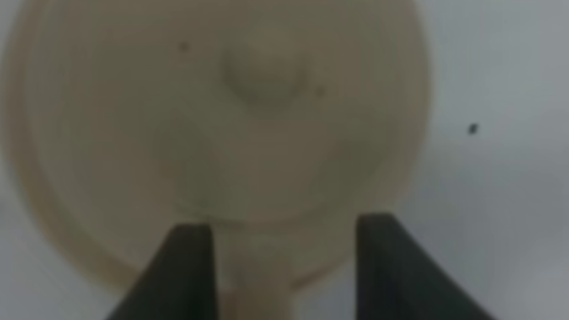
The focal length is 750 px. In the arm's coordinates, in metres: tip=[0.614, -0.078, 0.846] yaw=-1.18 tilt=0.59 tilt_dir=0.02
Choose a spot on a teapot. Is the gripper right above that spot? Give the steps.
Teapot: pixel (223, 75)
Spot straight below the gripper: (176, 218)
Offset right in the image: about 0.012 m
Offset up in the image: about 0.039 m
Image right, in the arm's axes = (cos(yaw), sin(yaw)) = (cos(-1.18), sin(-1.18)) = (0.381, -0.925)
Image up, in the arm's axes = (-sin(yaw), cos(yaw)) = (0.925, 0.381)
Move = offset right * image right + offset up * image up = 0.012 * (0.381, -0.925) + 0.039 * (0.925, 0.381) = (0.041, 0.004) m
Target = tip + move = (0.614, -0.078) + (0.041, 0.004) = (0.655, -0.074) m
Distance to move = sqrt(0.041^2 + 0.004^2) = 0.041 m
Lined up (within 0.02 m)? 0.041 >= 0.02, so no
